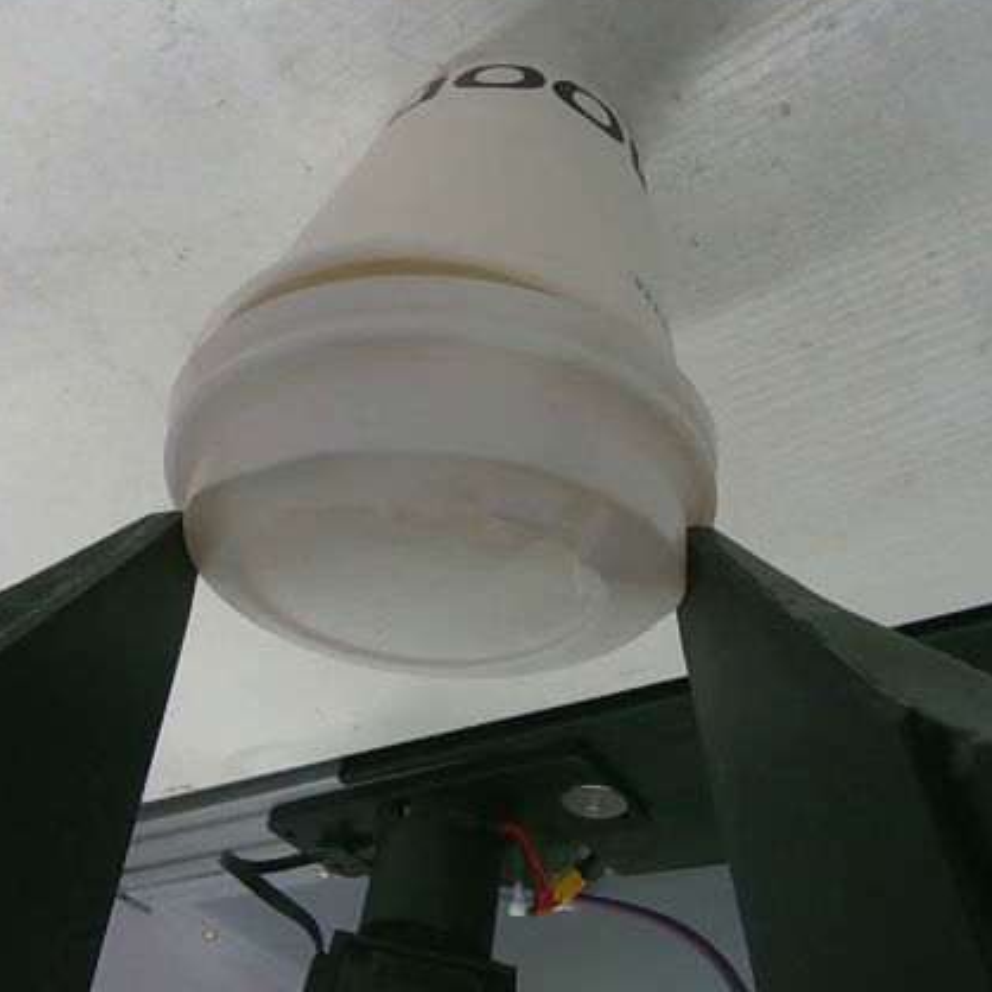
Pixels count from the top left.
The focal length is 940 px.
the white lid at (444,475) separation from fingertips: 4 centimeters
